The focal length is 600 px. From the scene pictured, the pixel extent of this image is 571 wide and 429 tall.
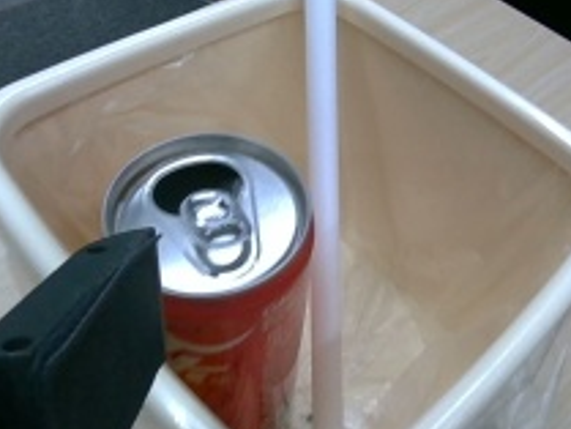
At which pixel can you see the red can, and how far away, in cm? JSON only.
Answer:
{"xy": [219, 280], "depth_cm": 14.7}

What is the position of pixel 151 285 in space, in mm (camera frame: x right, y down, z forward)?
(-21, 11, 96)

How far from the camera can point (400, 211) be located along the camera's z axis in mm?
280

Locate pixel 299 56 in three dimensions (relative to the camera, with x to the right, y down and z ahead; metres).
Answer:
(0.006, -0.067, 0.253)

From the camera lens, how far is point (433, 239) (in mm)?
270

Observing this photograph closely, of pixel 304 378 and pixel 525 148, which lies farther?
pixel 304 378

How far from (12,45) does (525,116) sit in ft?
4.704

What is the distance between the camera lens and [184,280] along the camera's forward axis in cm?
14.7

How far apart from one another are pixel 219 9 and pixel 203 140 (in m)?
0.070

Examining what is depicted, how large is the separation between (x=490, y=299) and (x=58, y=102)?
182 mm

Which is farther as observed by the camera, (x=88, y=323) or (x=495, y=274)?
(x=495, y=274)

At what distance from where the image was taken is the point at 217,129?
25.2cm

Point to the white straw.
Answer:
[323, 192]

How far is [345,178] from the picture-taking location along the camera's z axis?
29.8 centimetres

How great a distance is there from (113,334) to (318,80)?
0.145m

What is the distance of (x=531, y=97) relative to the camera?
0.430 m

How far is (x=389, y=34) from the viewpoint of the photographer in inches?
8.94

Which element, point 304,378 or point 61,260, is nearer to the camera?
point 61,260

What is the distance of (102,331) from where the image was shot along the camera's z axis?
0.079 m
